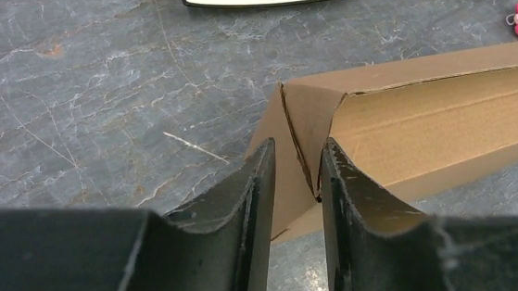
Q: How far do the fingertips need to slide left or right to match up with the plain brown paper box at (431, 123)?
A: 7.2 cm right, approximately.
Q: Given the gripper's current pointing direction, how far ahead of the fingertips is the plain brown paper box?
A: The plain brown paper box is 3.5 cm ahead.
